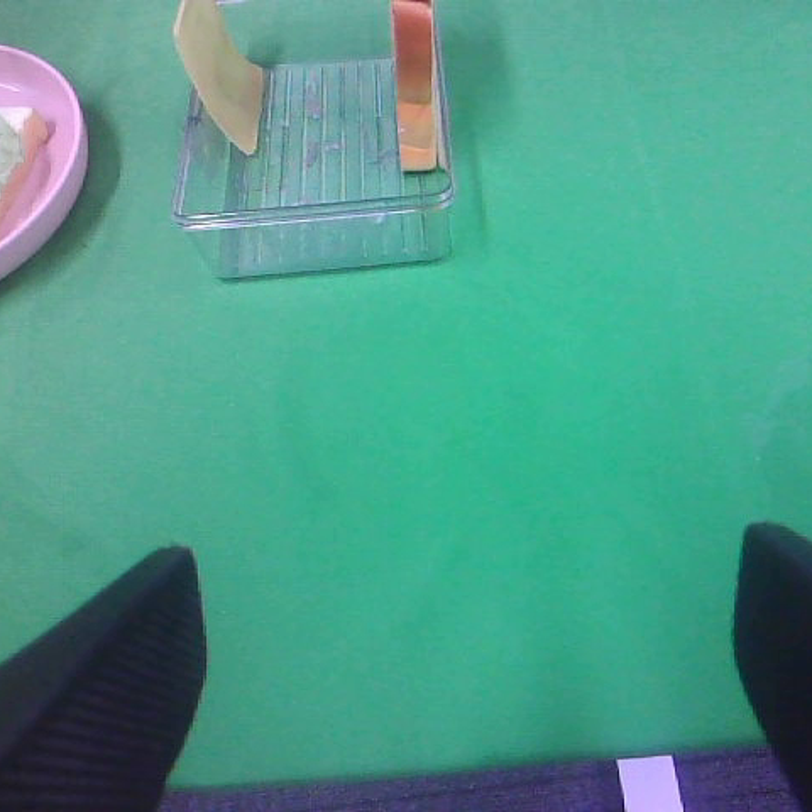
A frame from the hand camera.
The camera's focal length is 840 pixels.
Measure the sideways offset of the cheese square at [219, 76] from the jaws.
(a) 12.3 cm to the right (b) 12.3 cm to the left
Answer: b
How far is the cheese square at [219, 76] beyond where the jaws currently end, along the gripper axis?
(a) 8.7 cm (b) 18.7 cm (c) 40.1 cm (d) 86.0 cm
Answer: c
